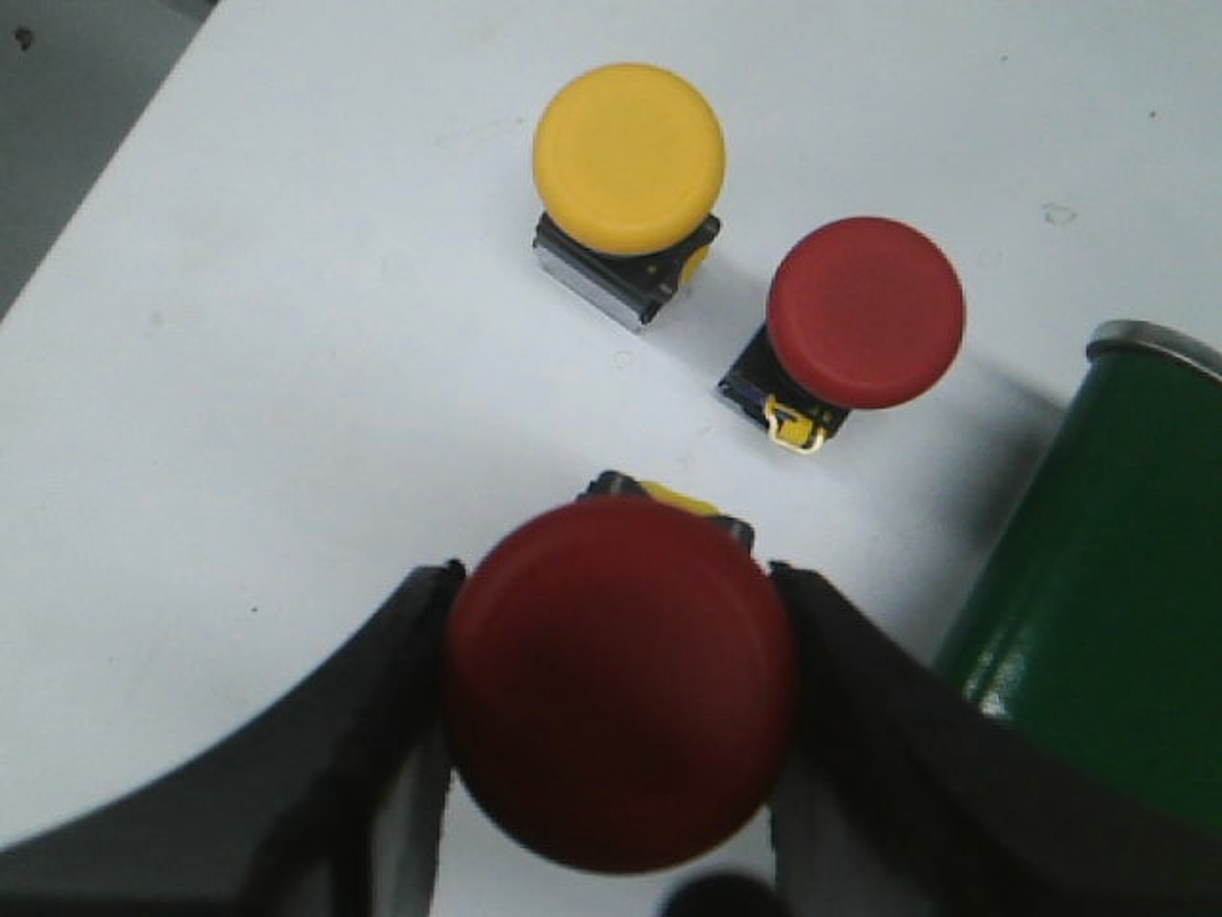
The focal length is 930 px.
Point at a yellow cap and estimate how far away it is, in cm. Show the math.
Location: (631, 151)
Edge pixels: (630, 63), (630, 253)
Span in pixels = 253 - 63 = 190 px
Physical span ~ 3.8 cm
Depth = focal length * physical span / span in pixels = 930 * 3.8 / 190 = 18.6 cm
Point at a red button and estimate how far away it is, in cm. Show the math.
Location: (867, 310)
Edge pixels: (768, 313), (965, 313)
Span in pixels = 965 - 768 = 197 px
Physical span ~ 3.8 cm
Depth = focal length * physical span / span in pixels = 930 * 3.8 / 197 = 17.9 cm
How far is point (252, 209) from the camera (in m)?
0.260
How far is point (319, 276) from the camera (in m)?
0.258
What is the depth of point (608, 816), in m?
0.099
